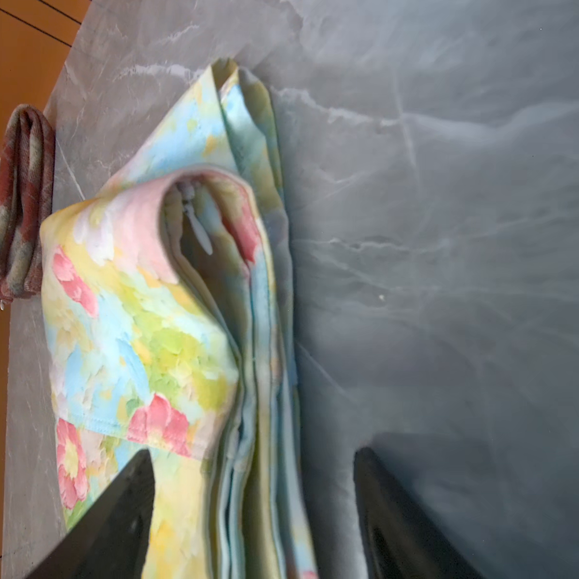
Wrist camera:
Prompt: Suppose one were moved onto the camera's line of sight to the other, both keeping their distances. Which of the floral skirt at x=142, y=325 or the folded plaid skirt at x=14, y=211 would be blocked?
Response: the folded plaid skirt

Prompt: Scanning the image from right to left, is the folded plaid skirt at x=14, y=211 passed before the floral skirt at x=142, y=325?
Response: no

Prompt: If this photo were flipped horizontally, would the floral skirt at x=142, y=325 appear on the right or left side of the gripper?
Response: right

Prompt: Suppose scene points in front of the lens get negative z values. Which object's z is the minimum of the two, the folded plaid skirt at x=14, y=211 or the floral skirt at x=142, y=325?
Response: the folded plaid skirt

